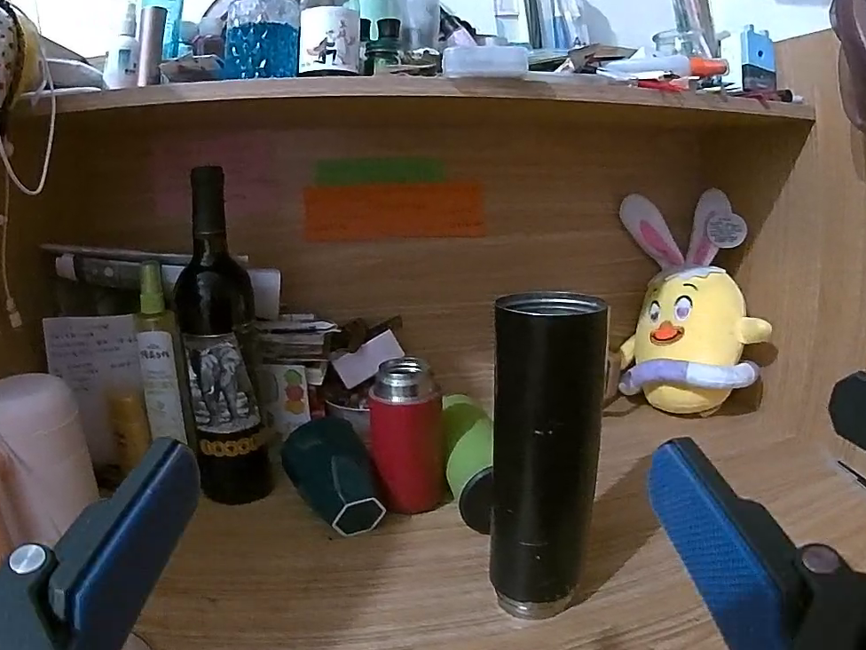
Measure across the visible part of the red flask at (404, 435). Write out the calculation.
Physical size: about 6.0 cm
Endpoints: (369, 437), (443, 434)
Apparent size = sqrt((443 - 369)^2 + (437 - 434)^2) = 74 px
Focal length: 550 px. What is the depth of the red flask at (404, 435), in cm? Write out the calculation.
Distance = focal length * physical size / apparent size = 550 * 6.0 / 74 = 44.6 cm
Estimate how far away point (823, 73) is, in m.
0.42
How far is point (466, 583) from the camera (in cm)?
34.9
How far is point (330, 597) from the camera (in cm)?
33.3
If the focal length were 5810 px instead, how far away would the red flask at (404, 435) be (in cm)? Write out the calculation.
Distance = focal length * physical size / apparent size = 5810 * 6.0 / 74 = 471.1 cm
